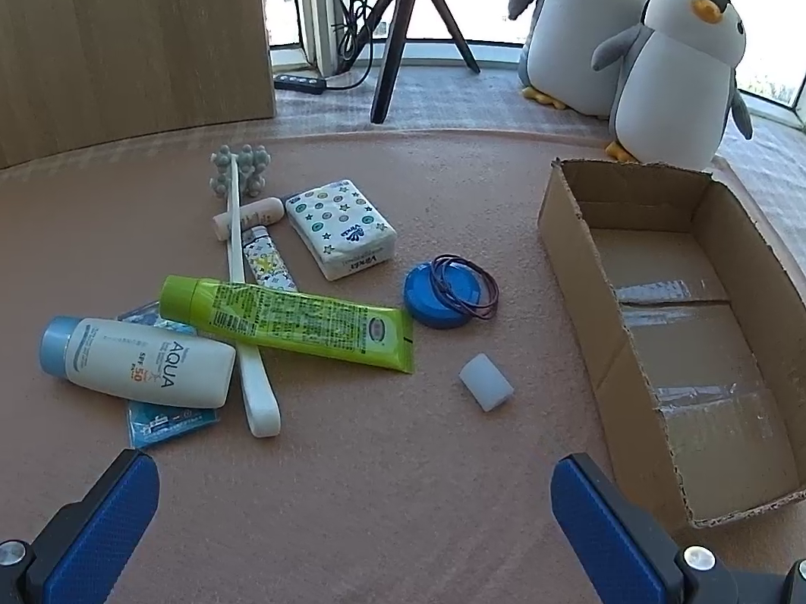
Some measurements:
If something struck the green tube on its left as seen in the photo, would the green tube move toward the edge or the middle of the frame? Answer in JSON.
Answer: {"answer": "the middle"}
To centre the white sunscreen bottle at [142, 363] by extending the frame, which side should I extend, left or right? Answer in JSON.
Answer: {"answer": "left"}
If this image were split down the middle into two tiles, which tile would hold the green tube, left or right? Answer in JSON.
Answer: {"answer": "left"}
